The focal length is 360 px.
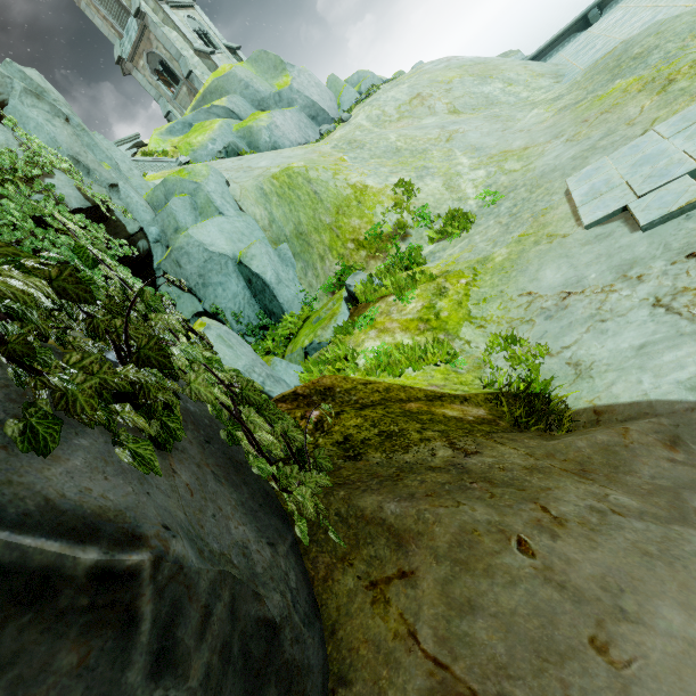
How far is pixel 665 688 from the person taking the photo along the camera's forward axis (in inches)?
57.9

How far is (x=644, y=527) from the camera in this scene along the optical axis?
213cm

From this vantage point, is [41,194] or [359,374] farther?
[41,194]

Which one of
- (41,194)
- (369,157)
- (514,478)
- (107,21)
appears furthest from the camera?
(107,21)

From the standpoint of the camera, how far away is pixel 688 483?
2.71m

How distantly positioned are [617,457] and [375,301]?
5927 millimetres

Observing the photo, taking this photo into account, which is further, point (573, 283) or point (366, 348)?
point (366, 348)

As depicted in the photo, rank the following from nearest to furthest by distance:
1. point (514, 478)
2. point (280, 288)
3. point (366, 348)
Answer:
point (514, 478) < point (366, 348) < point (280, 288)

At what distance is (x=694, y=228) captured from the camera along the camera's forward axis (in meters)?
4.88

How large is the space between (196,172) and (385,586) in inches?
560

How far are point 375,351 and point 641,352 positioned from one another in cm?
386

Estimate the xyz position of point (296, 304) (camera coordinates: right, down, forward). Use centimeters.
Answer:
(-174, -147, 1240)

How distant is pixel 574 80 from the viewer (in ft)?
46.6

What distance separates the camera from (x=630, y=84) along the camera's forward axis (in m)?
9.54

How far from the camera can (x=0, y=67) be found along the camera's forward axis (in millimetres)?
10768

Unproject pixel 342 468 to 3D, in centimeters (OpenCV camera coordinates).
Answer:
(-4, 80, 243)

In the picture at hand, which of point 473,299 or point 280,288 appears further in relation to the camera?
point 280,288

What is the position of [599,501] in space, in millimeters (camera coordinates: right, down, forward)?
(1560, 954, 2257)

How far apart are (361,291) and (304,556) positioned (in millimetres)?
7132

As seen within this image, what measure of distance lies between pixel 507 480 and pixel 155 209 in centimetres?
1432

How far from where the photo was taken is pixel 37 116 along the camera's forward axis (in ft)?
32.1

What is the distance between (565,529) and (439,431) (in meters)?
1.22

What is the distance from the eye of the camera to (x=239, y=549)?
1.35m
